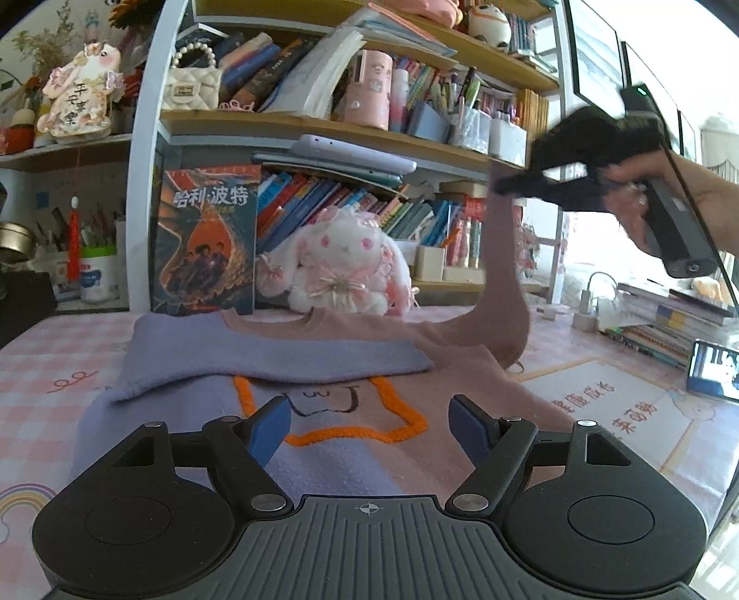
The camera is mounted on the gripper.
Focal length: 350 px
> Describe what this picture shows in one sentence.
A purple and pink garment with orange trim is spread on a checked tablecloth, with one sleeve lifted by a hand-held black gripper, in front of shelves filled with books and plush toys.
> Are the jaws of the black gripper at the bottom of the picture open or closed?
The gripper's jaws are open.
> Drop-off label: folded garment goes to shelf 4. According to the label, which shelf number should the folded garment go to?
The folded garment should go to shelf 4.
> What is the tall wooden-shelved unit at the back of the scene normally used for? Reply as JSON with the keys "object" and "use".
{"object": "bookshelf", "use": "storing and displaying books and other items"}
> I want to know how far the point at (384, 385) is from the camera. (Unit: centimeters) Tell me briefly.
About 30.0 centimeters from the camera.
